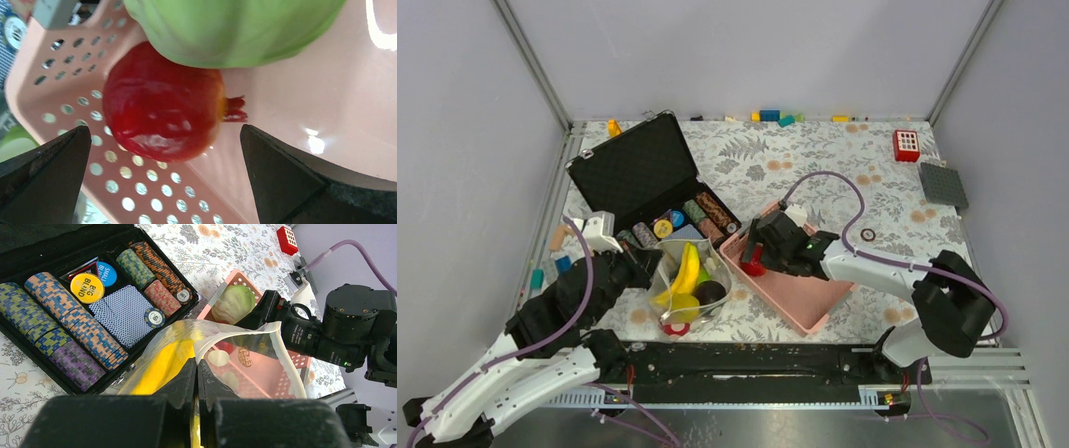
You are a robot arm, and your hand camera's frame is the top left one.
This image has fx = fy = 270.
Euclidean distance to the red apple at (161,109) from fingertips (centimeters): 2.1
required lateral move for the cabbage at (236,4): right
